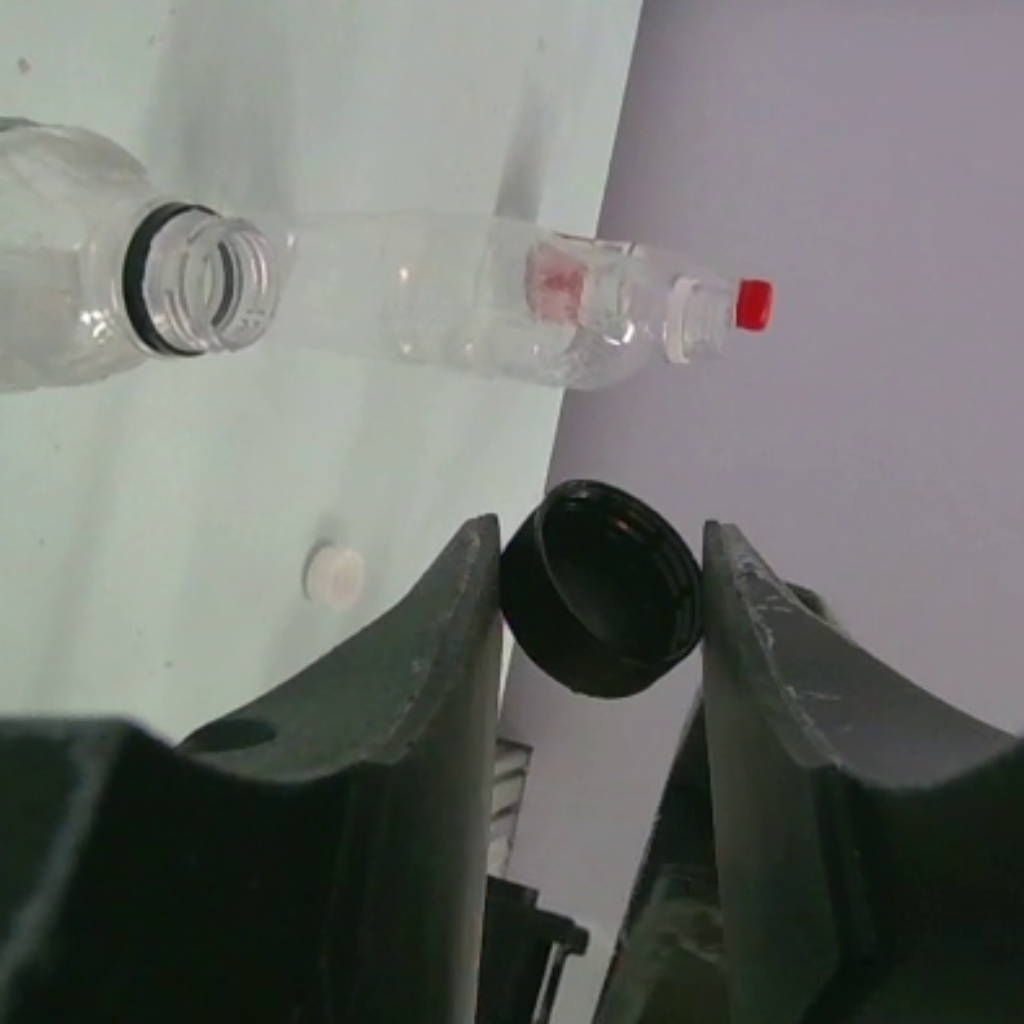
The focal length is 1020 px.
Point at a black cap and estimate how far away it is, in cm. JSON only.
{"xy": [602, 584], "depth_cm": 14.8}
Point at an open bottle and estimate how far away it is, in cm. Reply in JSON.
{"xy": [14, 286], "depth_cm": 19.3}
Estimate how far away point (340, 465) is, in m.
0.519
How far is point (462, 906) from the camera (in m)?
0.111
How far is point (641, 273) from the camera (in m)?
0.368
